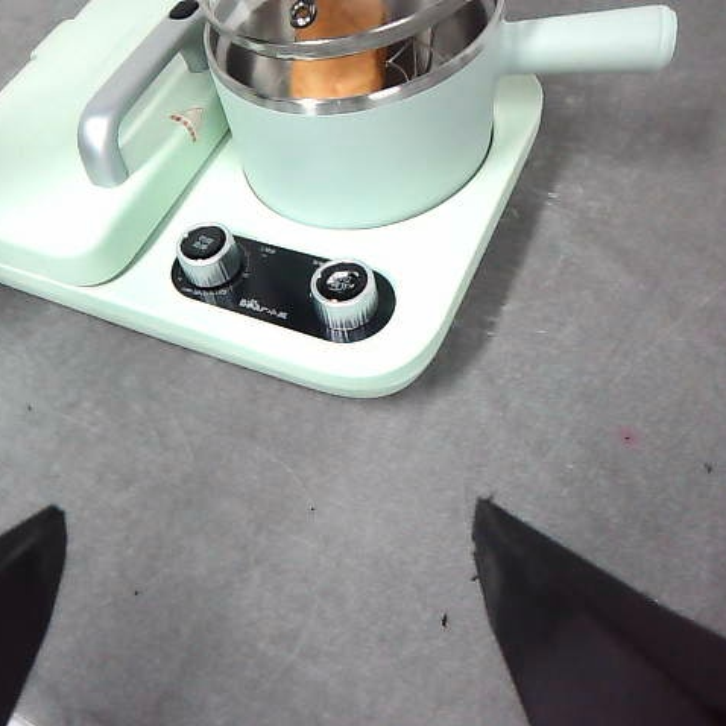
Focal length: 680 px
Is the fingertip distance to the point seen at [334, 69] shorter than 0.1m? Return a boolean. false
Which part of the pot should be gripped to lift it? Handle
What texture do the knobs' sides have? Fine vertical ridges
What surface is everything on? Everything is on a flat, speckled grey surface.
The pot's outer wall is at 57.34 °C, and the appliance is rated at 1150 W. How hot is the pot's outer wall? The pot's outer wall is at 57.34 °C.
